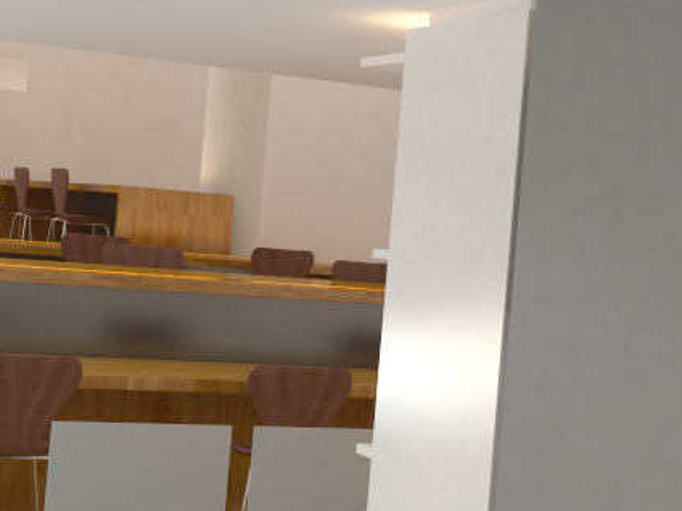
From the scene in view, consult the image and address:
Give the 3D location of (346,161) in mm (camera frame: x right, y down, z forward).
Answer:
(42, -758, 11506)

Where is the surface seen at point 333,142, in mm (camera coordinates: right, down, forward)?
(-62, -931, 11729)

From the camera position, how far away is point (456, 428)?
2.16 metres

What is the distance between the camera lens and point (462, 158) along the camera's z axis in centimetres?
219

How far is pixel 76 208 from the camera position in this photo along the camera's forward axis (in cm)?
1174

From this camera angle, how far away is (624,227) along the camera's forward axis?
184 centimetres

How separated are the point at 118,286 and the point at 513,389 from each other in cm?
350

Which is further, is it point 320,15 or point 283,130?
point 283,130

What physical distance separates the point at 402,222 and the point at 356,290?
3.56m

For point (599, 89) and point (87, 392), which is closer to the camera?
point (599, 89)

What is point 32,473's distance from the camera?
5220 mm

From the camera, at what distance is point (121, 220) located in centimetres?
866

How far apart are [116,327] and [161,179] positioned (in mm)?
7336

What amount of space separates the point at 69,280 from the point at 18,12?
2648mm

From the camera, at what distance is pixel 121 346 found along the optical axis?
5398 millimetres

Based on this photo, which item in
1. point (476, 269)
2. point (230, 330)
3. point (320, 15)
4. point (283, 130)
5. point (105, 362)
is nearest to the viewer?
point (476, 269)

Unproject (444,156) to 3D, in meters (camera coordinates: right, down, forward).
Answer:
(0.16, -0.15, 2.24)

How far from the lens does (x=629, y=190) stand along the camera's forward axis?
1840 millimetres

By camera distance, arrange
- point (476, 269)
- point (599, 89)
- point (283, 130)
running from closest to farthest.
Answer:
point (599, 89)
point (476, 269)
point (283, 130)

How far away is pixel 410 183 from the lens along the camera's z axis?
2.32 meters

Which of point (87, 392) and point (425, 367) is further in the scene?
point (87, 392)

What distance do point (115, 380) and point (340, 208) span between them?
681cm

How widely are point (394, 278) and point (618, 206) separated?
569 mm
